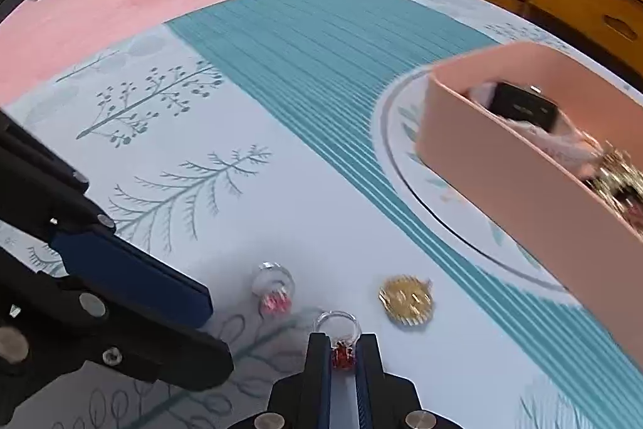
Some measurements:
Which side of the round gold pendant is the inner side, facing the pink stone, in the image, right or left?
left
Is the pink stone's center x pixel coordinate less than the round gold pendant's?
yes
